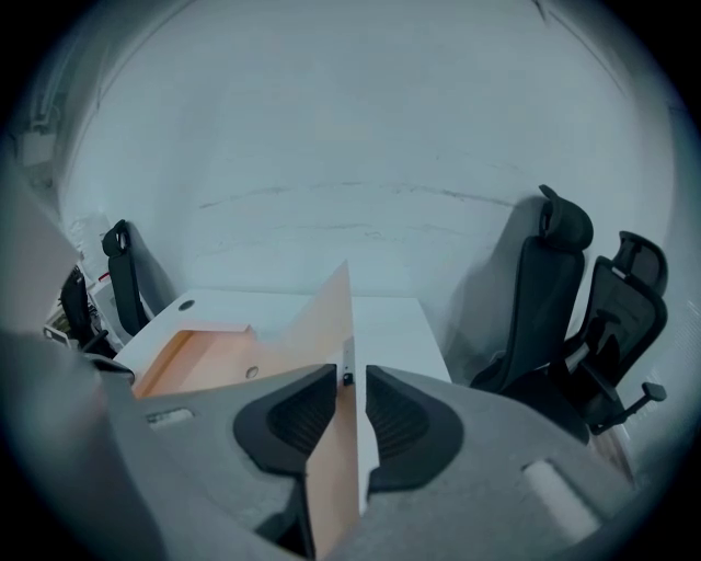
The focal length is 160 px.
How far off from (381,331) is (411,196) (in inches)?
13.43

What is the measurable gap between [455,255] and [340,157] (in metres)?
0.412

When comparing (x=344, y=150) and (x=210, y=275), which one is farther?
(x=210, y=275)

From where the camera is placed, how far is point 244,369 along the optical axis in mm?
271

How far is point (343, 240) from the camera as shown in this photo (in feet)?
1.449

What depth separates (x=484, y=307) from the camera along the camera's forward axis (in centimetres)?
51.6

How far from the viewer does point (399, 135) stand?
1.010 feet

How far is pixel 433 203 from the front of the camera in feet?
1.241

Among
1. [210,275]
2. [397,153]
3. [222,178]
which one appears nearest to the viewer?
[397,153]

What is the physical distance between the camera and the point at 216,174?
14.09 inches

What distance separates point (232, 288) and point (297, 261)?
0.996 ft

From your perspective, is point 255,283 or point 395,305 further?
point 255,283

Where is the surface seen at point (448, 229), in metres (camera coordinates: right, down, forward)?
(0.265, -0.137, 0.406)

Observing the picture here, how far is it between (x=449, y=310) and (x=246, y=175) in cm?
76.5

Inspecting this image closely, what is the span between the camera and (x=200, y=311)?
42.6cm

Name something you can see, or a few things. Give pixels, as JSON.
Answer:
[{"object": "lifted cover", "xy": [325, 329]}]

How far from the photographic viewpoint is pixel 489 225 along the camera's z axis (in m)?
0.386

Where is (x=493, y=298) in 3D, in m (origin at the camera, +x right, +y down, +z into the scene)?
(0.520, 0.071, 0.496)
